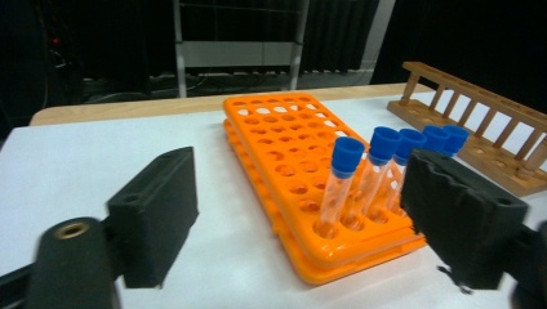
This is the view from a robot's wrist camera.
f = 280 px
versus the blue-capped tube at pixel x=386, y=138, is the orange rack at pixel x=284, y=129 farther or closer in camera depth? Farther.
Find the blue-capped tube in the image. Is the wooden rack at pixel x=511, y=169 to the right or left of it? Right.
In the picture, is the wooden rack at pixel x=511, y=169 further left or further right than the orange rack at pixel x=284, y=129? Right.
